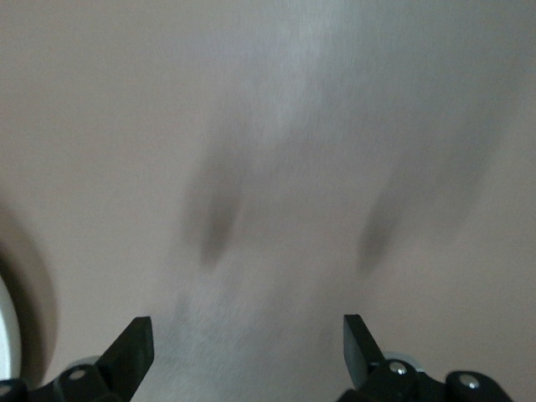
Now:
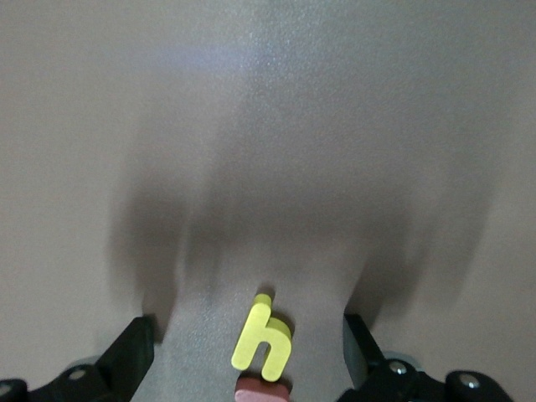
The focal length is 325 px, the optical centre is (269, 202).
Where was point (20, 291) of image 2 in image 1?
hidden
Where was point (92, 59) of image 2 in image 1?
[188, 248]
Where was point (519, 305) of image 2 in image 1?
out of view
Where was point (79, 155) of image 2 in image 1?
[167, 306]
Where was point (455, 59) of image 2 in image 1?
[428, 292]
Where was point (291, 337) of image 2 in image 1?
out of view
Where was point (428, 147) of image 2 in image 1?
[404, 344]
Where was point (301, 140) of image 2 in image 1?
[319, 325]
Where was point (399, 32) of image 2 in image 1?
[394, 270]
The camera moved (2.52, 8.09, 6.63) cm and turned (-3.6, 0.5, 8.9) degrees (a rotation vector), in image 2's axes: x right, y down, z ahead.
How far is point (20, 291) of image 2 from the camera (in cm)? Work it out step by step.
Match in image 1: hidden, so can't triangulate
Depth ≈ 14.8 cm
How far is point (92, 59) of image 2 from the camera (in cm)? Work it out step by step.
Match in image 1: (188, 248)
Lens distortion: small
Without the rotation = (188, 248) rotated by (3.6, -0.5, -8.9) degrees = (192, 240)
Shift in y = 240 - 59 = 181 px
Pixels from centre = 240 - 202 = 38 px
Depth = (focal length * move down - pixels from centre * move ahead) / shift = (325 * 8.09 - 38 * 6.63) / 181 = (2629.25 - 251.94) / 181 = 2377.31 / 181 = 13.1 cm
